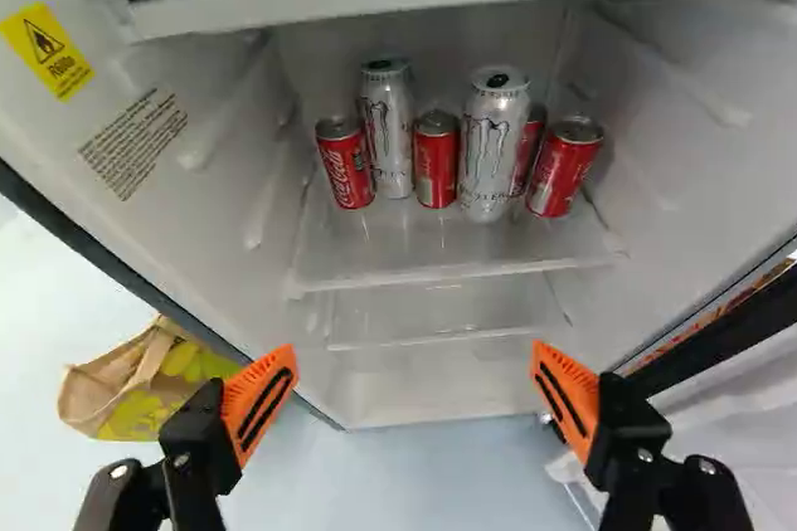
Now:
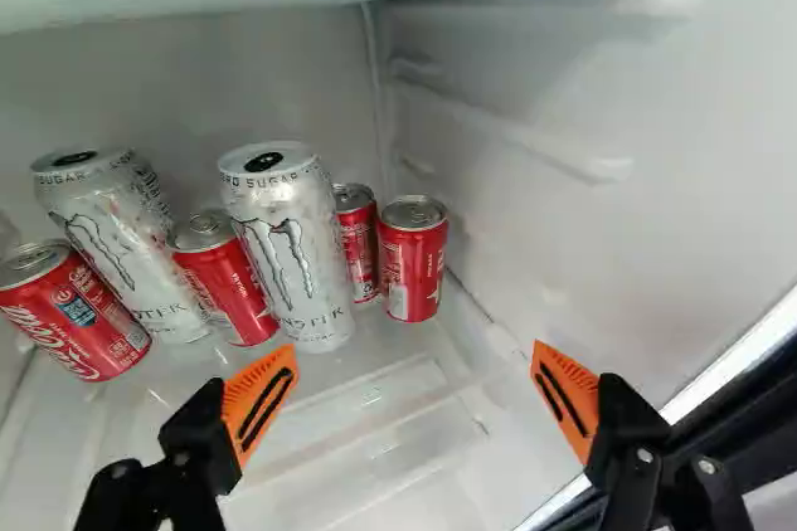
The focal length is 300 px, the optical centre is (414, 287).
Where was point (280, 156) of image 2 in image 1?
[506, 77]
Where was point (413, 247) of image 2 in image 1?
[569, 156]
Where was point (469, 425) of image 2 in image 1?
[557, 313]
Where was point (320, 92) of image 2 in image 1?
[518, 16]
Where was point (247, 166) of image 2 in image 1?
[488, 83]
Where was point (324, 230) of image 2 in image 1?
[518, 134]
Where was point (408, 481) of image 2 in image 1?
[503, 332]
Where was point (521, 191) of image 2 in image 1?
[670, 125]
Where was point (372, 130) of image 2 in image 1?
[550, 52]
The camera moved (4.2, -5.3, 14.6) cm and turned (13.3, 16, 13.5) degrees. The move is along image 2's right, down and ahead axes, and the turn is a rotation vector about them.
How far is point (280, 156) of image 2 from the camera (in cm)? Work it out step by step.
In image 1: (506, 77)
Lens distortion: small
Without the rotation = (506, 77) rotated by (-13.3, -16, -13.5) degrees = (378, 167)
Shift in x = 378 - 280 = 98 px
Pixels from centre = 378 - 414 = -36 px
Depth = (focal length × move right - pixels from centre × move ahead) / shift = (300 × 4.2 - (-36) × 14.6) / 98 = (1260 - (-525.6)) / 98 = 1785.6 / 98 = 18.2 cm
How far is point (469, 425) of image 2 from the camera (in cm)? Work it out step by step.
In image 1: (557, 313)
Lens distortion: small
Without the rotation = (557, 313) rotated by (-13.3, -16, -13.5) degrees = (477, 357)
Shift in y = 357 - 425 = -68 px
Pixels from centre = 357 - 287 = 70 px
Depth = (focal length × move down - pixels from centre × move ahead) / shift = (300 × (-5.3) - 70 × 14.6) / (-68) = (-1590 - 1022) / (-68) = -2612 / (-68) = 38.4 cm
